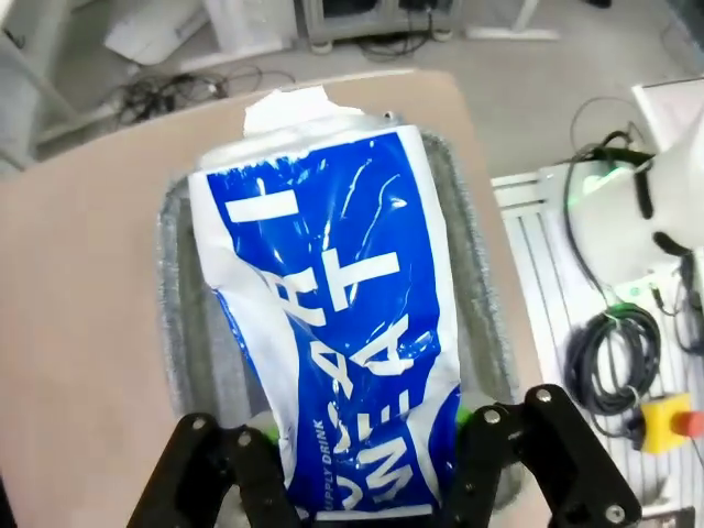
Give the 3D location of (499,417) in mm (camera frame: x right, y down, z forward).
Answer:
(42, 42, 105)

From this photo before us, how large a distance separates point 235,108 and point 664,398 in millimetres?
645

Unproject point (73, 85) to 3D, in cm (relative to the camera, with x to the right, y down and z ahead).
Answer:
(-130.3, -86.0, 138.0)

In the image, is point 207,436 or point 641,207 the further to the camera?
point 641,207

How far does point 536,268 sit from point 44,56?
86.57 inches

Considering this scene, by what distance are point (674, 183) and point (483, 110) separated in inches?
46.42

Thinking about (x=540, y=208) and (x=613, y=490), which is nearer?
(x=613, y=490)

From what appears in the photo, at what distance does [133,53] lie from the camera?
137.6 cm

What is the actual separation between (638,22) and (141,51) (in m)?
2.597

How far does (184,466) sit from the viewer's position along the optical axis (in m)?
0.087

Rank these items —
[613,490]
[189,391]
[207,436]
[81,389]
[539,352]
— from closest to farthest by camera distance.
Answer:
[613,490] < [207,436] < [189,391] < [81,389] < [539,352]

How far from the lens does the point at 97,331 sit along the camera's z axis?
318 mm

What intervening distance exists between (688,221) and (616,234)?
0.108 meters

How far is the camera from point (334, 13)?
1.294m

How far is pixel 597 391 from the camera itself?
0.430 m

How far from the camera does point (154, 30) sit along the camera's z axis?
140.8cm

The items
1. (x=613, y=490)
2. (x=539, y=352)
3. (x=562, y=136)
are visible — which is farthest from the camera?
(x=562, y=136)

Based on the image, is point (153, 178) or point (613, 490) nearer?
point (613, 490)

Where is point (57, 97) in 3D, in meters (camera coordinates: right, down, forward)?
(-1.154, -0.675, 1.141)

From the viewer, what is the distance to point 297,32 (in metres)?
1.359

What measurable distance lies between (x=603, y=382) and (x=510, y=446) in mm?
451

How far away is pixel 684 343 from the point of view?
1.487 feet

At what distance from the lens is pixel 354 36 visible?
140.1 cm
